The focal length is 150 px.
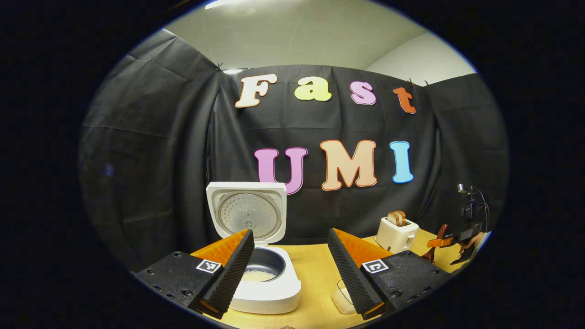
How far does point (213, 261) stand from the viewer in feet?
0.241

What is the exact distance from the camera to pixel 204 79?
71.0 cm

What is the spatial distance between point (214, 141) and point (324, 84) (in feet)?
2.827

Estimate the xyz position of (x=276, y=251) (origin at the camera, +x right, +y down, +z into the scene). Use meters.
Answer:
(-0.050, 0.298, 0.379)

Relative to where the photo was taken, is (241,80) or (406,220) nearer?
(406,220)

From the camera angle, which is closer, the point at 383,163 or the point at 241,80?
the point at 383,163

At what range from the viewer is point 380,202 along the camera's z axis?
2.579 ft

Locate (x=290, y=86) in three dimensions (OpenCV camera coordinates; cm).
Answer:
(-1.7, -63.8, 88.5)

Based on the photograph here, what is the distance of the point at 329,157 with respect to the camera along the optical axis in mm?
820

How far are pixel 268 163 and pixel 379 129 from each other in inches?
30.37

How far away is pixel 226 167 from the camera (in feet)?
2.719

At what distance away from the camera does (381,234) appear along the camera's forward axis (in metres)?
0.581

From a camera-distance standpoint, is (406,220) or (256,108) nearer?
(406,220)

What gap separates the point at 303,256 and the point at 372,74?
154.4 cm

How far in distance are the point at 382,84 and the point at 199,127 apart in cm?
140.9

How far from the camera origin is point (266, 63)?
99.1 cm

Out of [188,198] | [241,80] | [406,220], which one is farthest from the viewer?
[241,80]

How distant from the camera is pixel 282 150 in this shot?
0.854 meters

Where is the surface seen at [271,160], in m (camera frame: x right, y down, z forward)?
(-0.128, -0.044, 0.859)

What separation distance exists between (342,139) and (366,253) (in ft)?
2.703

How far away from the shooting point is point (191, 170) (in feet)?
2.198

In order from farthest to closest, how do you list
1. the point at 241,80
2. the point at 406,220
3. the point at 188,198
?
1. the point at 241,80
2. the point at 188,198
3. the point at 406,220

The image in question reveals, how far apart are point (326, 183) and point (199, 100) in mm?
1004
